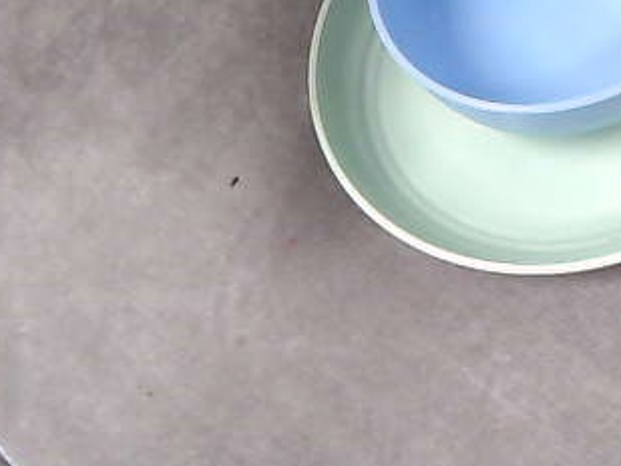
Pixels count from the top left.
Q: Find the depth of the plate located at x=555, y=191. [cm] A rough figure will do. Spell it out.
A: Thirty-four centimetres.
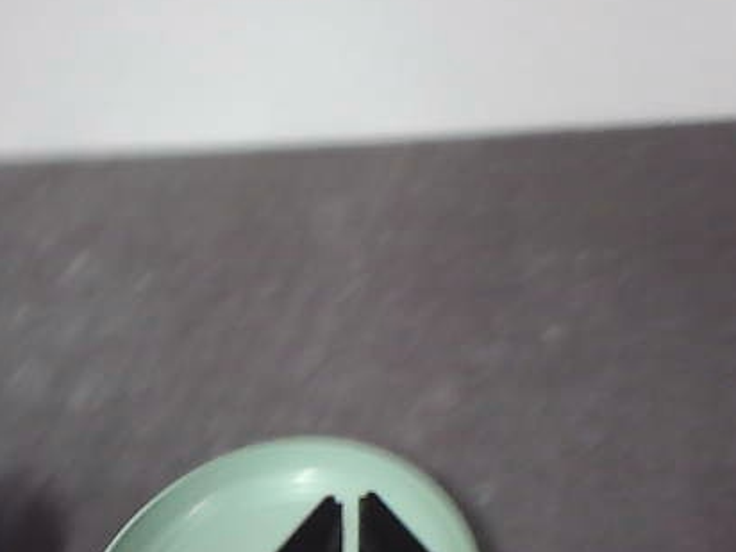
Q: Find the depth of point x=535, y=363. [cm] A rough figure will do. Spell it out.
A: Fifty-one centimetres.
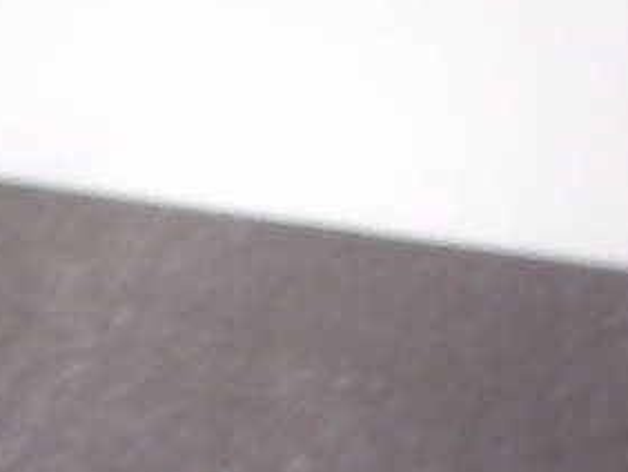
Q: Find the depth of point x=237, y=337. [cm] A rough figure will do. Spell it out.
A: Sixty-five centimetres.
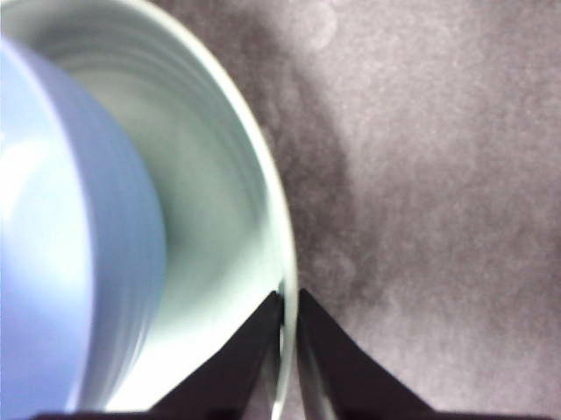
Q: Find the depth of the bowl located at x=61, y=263. [cm] A rough figure will do. Spell it out.
A: Sixteen centimetres.
